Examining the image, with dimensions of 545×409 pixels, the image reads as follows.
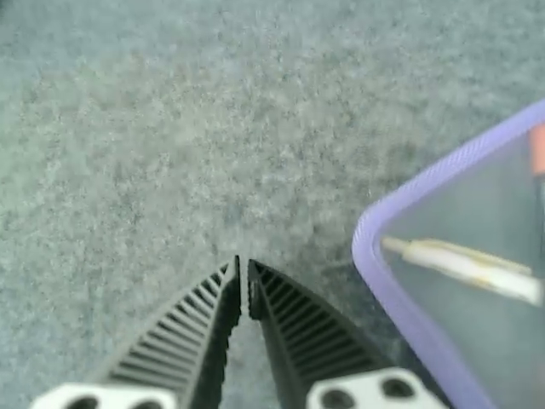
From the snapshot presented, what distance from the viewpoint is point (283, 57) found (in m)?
0.246

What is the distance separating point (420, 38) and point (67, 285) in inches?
9.56

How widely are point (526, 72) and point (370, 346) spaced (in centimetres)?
20.0

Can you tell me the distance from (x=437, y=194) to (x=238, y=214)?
9.8cm

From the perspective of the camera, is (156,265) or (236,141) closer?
(156,265)

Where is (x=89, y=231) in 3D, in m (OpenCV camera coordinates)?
(-0.097, 0.014, 0.207)

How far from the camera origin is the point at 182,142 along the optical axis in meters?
0.226

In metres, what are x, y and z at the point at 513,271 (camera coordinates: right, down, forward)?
(0.103, 0.028, 0.163)

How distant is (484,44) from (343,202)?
0.132 metres

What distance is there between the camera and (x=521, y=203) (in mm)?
177

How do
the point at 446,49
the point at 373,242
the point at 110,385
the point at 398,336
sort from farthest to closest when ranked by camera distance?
the point at 446,49 → the point at 373,242 → the point at 398,336 → the point at 110,385

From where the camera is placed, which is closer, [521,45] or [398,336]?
[398,336]

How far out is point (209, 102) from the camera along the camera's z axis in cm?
23.8

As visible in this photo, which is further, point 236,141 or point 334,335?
point 236,141

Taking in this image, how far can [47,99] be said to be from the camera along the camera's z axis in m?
0.263

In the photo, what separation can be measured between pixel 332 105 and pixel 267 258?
99 mm

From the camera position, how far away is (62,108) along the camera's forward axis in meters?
0.256

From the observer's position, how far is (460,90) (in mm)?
212

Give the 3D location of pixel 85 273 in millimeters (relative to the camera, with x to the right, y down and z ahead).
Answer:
(-94, 34, 195)

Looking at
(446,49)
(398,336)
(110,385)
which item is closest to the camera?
(110,385)

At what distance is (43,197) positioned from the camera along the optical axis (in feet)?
0.732

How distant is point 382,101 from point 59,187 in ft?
0.630

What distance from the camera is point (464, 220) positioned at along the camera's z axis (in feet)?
0.582
